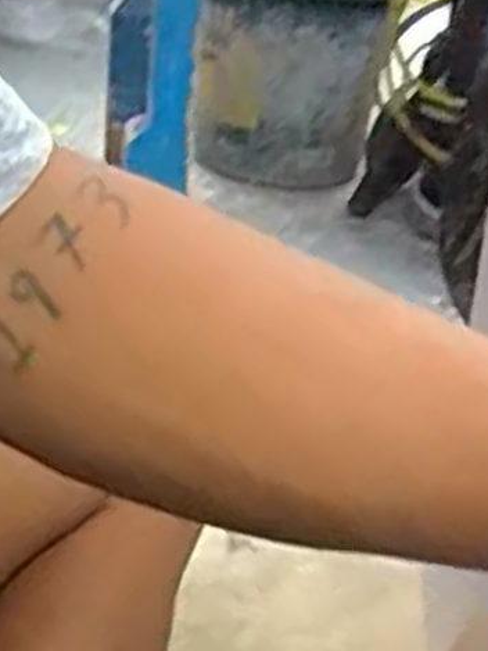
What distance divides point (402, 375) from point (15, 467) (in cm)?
24.9

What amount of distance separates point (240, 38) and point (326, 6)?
0.119 m

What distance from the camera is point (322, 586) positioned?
0.829 meters

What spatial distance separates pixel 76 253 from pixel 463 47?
1.298m

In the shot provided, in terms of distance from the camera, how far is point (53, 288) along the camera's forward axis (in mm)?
286

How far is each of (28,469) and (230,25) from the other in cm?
112.1

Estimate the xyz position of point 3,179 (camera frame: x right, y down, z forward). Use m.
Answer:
(-0.062, -0.038, 0.293)

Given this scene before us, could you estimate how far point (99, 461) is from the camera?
0.955 ft

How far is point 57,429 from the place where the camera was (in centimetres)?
28.9

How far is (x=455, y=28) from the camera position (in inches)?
59.71

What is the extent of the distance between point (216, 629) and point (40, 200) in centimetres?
55.2

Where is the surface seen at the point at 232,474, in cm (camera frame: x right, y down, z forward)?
(-0.3, 3.6, 27.3)

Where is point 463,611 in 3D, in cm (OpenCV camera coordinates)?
(15.9, 20.7, 80.0)

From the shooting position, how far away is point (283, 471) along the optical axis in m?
0.267

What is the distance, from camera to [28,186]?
29.7 cm

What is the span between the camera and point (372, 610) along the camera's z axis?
80.9cm

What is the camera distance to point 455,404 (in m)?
0.255

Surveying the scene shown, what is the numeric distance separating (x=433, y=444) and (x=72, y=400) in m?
0.091
